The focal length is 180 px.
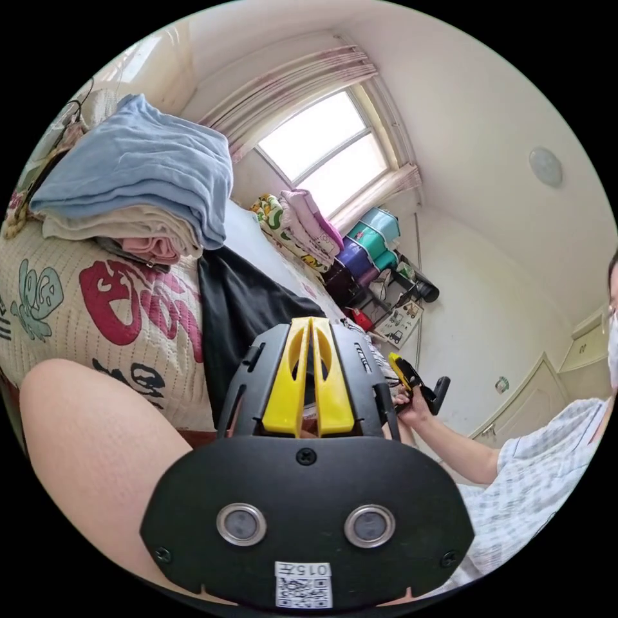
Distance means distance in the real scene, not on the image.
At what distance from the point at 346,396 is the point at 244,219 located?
1292mm

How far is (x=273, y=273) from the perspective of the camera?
72.5 centimetres

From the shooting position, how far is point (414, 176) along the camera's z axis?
2.076 metres

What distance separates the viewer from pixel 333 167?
6.517ft

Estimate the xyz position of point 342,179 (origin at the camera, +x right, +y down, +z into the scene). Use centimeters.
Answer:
(46.1, -195.6, 216.4)

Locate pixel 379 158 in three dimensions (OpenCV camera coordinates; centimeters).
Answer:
(105.5, -239.7, 204.0)

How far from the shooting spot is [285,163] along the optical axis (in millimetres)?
1760

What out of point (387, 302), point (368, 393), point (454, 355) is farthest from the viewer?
point (387, 302)

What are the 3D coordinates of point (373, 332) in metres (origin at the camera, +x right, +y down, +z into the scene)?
(0.840, 0.242, 2.351)

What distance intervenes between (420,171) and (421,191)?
0.443 meters

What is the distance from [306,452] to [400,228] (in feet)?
11.755

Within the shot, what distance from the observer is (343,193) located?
2328 mm

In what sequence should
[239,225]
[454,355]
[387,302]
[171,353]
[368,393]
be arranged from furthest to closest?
[387,302], [454,355], [239,225], [171,353], [368,393]

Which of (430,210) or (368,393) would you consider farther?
(430,210)

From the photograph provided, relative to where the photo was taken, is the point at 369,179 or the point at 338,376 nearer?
the point at 338,376

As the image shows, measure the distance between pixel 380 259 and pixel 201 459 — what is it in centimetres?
272.3

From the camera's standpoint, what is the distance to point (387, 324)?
236.6cm

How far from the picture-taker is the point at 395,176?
6.928 ft

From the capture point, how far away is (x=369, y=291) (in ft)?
8.430

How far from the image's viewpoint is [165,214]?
5.67 inches

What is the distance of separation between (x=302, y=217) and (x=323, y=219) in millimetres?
220

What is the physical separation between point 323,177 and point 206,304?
2610 mm

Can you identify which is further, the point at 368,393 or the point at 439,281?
the point at 439,281
